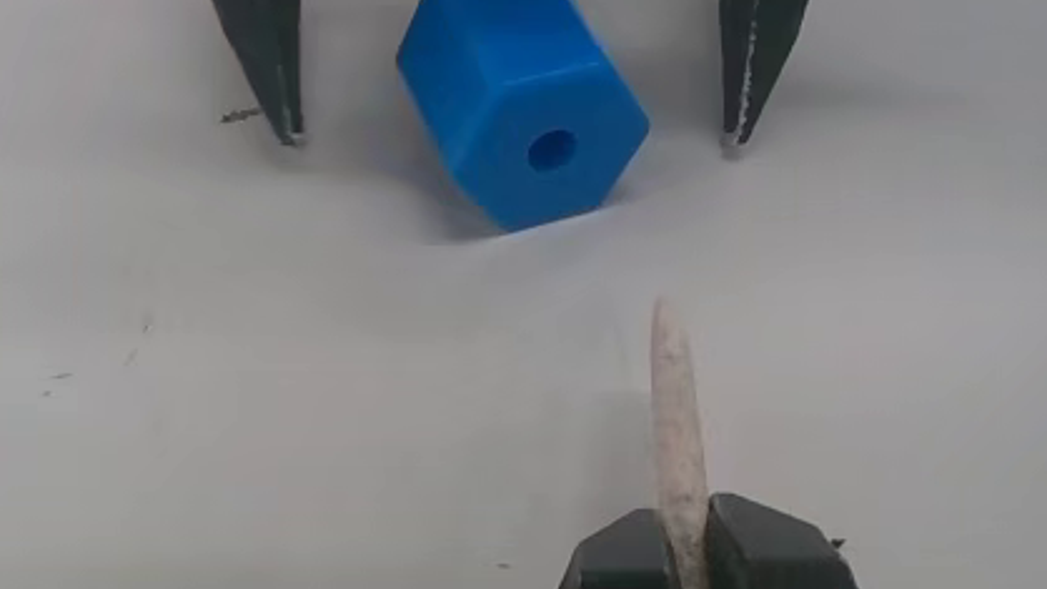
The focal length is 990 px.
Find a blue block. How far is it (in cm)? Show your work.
Position in the image: (534, 121)
Edge pixels: (436, 140), (594, 38)
Apparent size = sqrt((594 - 436)^2 + (140 - 38)^2) = 188 px
True size ≈ 2.7 cm
Distance from the camera = focal length * true size / apparent size = 990 * 2.7 / 188 = 14.2 cm
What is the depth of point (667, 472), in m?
0.11
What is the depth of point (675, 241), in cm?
15.6
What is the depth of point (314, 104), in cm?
17.0
